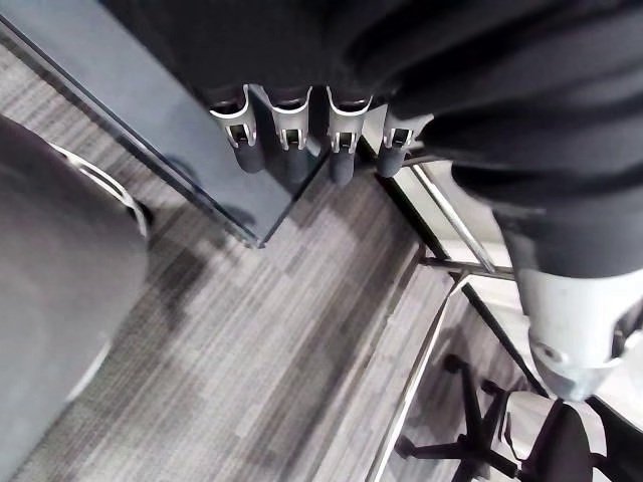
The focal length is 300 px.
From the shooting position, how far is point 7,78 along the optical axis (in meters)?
0.447

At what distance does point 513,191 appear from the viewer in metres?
0.070

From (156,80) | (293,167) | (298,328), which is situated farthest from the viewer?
(298,328)

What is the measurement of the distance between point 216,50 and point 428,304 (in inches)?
40.23

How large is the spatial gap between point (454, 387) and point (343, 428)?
1.620 feet

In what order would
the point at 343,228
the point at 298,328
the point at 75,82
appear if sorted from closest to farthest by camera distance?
the point at 75,82 → the point at 298,328 → the point at 343,228

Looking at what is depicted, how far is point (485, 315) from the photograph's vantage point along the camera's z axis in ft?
3.881

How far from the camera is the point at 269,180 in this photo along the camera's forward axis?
527mm

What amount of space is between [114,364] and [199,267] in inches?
8.56

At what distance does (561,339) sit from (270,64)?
12.1 centimetres

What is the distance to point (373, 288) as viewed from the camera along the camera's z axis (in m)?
0.869

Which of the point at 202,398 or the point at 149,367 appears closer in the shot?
the point at 149,367

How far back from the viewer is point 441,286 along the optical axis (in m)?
1.040

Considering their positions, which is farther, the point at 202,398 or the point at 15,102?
the point at 202,398

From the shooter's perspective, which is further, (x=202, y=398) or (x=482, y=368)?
(x=482, y=368)

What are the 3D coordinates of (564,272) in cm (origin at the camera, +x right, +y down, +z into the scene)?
(6.2, 0.6, 8.1)

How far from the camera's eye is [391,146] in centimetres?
13.6

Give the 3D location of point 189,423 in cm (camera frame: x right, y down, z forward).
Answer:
(-28.2, 34.4, 60.9)

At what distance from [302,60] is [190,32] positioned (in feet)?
0.084

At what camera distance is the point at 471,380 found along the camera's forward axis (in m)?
1.013

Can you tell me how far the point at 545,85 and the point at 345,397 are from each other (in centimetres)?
88.4

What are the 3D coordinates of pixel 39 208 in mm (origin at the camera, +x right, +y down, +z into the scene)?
(-136, -20, 141)

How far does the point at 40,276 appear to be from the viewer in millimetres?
140
